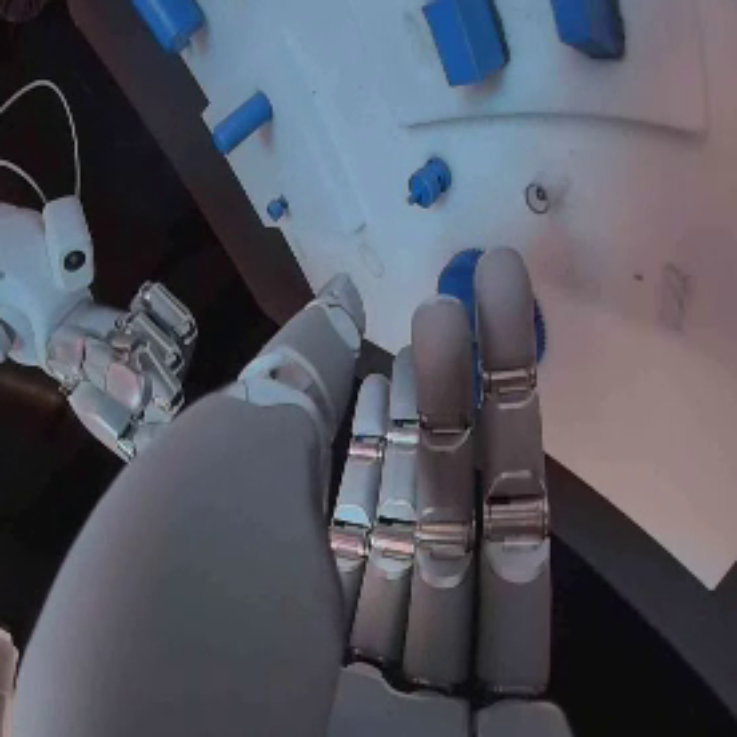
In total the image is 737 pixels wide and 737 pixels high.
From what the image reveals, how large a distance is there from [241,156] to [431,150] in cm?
20.0

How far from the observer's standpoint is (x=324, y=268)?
0.351 m

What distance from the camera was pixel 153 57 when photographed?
0.307m

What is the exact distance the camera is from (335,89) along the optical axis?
0.177 m

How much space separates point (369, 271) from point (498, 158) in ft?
0.521

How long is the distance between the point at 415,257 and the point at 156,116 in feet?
1.465

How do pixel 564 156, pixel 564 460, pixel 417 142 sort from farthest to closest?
pixel 564 460, pixel 417 142, pixel 564 156

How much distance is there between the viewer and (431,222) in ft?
0.647

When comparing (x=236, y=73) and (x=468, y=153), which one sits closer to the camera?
(x=468, y=153)

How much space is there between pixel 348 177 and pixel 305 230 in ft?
0.377

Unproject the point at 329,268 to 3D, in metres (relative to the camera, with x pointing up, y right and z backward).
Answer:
(0.076, -0.035, -0.342)

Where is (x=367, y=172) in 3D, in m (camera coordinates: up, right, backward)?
(0.092, 0.002, -0.207)

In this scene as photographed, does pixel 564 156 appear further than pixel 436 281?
No

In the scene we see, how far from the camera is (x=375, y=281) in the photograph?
11.56 inches

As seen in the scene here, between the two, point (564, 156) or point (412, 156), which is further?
point (412, 156)

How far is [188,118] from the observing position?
361 mm

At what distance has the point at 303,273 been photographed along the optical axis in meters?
0.412

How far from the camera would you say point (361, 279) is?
0.308 m

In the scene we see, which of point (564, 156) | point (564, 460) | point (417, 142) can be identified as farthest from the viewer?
point (564, 460)

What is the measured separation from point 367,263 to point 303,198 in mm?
62

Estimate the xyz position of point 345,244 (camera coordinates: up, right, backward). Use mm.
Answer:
(80, -16, -289)

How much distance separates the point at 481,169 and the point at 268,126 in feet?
0.520

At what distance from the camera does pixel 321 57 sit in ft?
0.545
